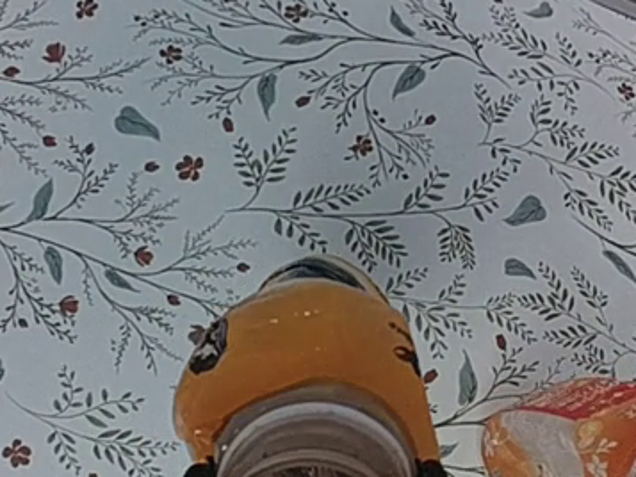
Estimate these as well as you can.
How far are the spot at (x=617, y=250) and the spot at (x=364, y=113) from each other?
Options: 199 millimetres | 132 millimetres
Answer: 199 millimetres
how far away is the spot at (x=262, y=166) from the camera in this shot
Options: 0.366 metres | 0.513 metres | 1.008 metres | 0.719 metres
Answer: 0.366 metres
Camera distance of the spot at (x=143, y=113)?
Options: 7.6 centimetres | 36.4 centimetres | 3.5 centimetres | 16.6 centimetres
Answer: 36.4 centimetres
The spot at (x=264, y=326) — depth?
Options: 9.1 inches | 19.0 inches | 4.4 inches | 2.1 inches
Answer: 4.4 inches
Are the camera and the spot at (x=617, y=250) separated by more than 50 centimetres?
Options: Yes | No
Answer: No
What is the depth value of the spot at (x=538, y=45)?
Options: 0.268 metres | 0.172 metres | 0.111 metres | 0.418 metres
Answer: 0.418 metres
